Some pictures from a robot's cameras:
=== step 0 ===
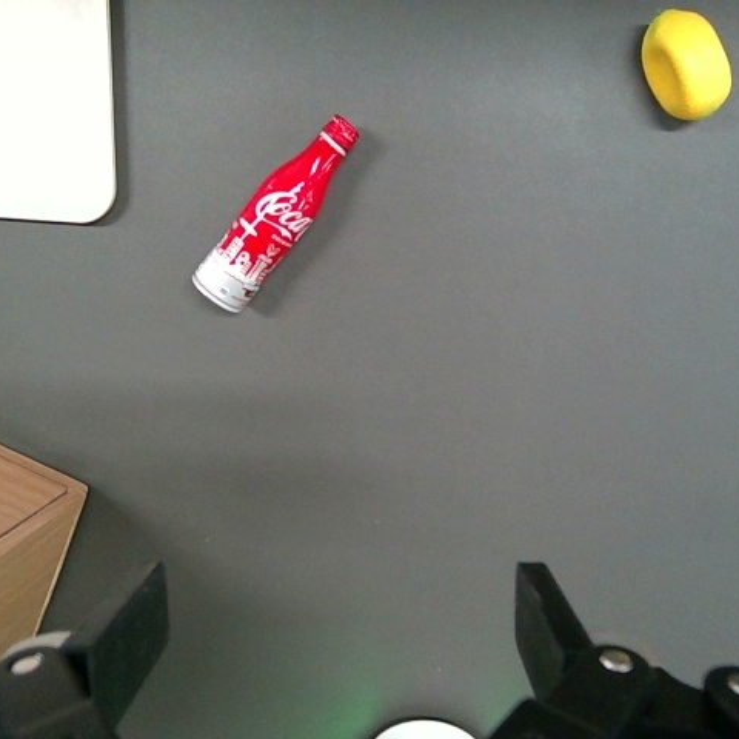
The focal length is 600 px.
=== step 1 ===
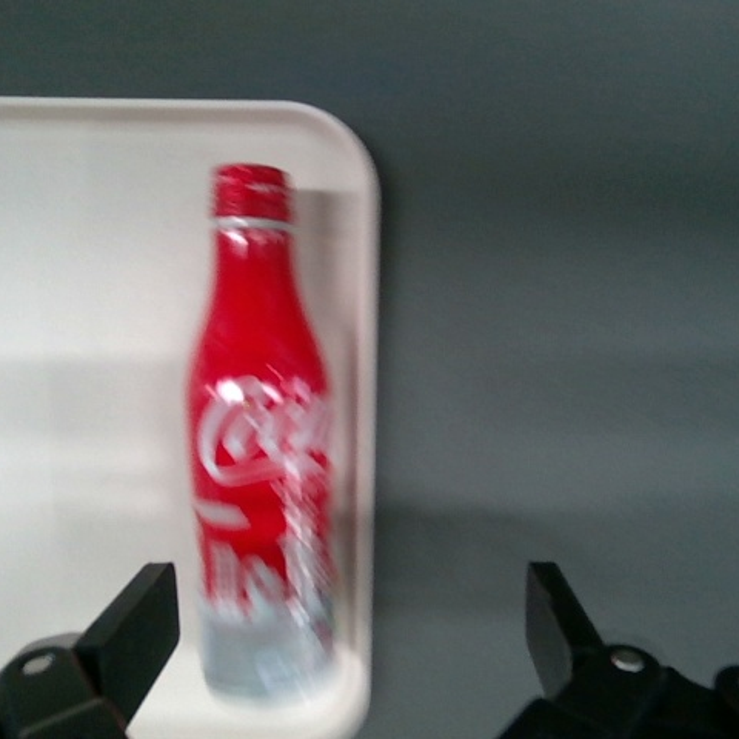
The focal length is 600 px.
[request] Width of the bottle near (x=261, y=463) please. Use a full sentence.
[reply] To grasp the bottle near (x=261, y=463), the gripper must open about 2.0 inches.
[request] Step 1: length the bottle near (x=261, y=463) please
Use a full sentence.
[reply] Tip to tip, the bottle near (x=261, y=463) measures about 7.6 inches.
